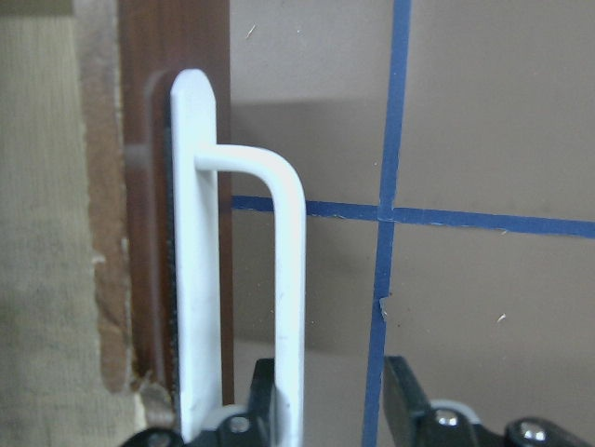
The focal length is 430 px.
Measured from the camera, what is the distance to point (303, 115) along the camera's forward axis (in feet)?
0.909

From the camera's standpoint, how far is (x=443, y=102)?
0.258 metres

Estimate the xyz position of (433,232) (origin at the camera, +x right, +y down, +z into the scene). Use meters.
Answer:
(0.082, 0.007, 0.270)

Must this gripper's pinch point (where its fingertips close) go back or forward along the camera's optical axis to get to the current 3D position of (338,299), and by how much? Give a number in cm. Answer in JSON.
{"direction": "forward", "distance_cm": 12.9}

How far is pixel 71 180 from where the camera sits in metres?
0.182

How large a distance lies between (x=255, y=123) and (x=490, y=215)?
160 millimetres

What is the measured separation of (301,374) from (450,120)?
179mm

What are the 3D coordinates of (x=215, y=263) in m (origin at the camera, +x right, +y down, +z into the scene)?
(-0.030, 0.015, 0.148)

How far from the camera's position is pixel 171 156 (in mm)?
132

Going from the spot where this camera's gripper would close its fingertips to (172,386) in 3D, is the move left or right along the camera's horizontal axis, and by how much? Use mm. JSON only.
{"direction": "left", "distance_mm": 52}

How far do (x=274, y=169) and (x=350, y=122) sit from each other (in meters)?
0.152

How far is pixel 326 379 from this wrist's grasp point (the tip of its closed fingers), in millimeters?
146

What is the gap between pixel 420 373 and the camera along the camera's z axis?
0.283 meters

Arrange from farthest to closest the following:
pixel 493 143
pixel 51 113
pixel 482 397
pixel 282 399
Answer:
1. pixel 482 397
2. pixel 493 143
3. pixel 51 113
4. pixel 282 399

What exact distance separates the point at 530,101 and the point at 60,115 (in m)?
0.244

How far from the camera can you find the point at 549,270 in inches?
10.16

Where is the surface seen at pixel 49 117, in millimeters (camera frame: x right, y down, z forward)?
(-106, -43, 180)

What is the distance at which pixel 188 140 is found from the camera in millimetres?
131

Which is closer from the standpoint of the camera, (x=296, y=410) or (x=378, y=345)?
(x=296, y=410)

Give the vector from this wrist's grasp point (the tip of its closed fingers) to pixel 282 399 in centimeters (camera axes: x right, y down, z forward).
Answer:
(-1.8, 0.0, -1.5)

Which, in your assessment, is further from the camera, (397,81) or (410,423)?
(397,81)

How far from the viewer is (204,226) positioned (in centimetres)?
13.9

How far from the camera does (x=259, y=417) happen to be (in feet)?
0.373

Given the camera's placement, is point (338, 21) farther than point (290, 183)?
Yes

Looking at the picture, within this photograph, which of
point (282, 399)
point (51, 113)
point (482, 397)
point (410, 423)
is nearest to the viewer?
point (410, 423)

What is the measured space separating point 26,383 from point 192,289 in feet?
0.372

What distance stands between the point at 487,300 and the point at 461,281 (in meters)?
0.019
